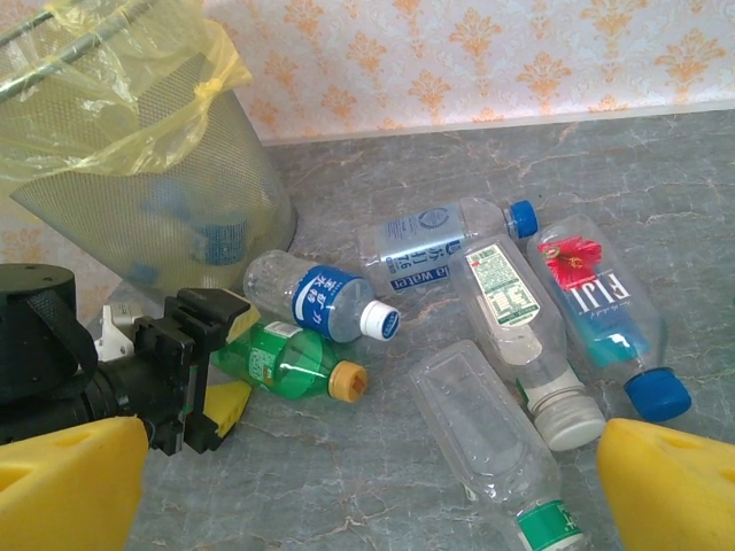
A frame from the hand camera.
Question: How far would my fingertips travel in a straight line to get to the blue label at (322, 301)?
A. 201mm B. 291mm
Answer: B

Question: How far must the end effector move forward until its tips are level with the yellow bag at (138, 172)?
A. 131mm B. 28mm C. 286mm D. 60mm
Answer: C

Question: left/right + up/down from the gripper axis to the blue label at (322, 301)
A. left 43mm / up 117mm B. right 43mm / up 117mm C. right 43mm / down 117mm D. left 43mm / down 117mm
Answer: D

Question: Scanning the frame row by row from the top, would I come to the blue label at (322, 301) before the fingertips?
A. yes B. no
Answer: A

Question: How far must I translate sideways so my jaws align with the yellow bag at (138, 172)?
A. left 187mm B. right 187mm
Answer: A

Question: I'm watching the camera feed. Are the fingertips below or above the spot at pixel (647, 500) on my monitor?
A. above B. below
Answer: A

